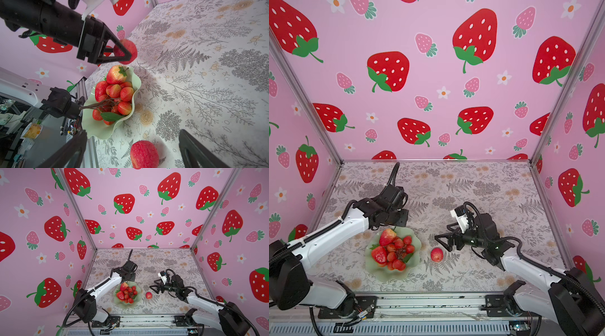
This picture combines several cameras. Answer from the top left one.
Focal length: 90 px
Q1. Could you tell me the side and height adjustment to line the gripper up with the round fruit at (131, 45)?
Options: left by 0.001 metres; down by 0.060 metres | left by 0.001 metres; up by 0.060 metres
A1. left by 0.001 metres; up by 0.060 metres

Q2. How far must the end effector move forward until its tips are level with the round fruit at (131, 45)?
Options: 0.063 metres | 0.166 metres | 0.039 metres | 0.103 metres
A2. 0.166 metres

